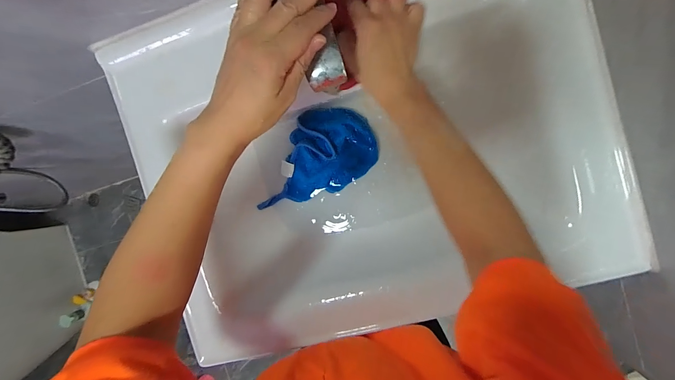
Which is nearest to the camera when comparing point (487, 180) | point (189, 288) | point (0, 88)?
point (189, 288)

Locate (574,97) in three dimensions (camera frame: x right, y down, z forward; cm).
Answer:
(28.4, -11.1, 35.7)

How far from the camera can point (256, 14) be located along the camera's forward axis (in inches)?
9.22

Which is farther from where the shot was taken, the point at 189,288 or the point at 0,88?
the point at 0,88

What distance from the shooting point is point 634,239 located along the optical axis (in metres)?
0.34

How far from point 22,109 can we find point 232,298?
1.782 feet

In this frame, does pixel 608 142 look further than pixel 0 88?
No

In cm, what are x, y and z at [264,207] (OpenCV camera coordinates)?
(-12.5, 2.9, 50.7)

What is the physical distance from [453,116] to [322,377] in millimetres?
398

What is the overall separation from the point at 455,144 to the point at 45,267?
67.56 inches

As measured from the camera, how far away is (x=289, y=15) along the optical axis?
0.23 meters

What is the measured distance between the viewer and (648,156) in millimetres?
319

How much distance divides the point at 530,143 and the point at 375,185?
0.23 m

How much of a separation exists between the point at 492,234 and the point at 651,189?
0.604 ft

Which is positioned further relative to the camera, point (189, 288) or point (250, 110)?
point (189, 288)

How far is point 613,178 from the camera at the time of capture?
0.35 m

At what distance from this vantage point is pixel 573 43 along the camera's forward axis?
1.126 feet

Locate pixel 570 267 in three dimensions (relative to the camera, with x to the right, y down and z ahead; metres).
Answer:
(0.290, 0.096, 0.371)

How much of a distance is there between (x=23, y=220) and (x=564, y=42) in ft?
5.76

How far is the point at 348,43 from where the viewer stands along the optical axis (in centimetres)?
35.7

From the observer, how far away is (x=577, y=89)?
1.158ft

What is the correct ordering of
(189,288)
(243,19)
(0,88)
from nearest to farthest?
(243,19), (189,288), (0,88)

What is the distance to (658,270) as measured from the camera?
13.45 inches
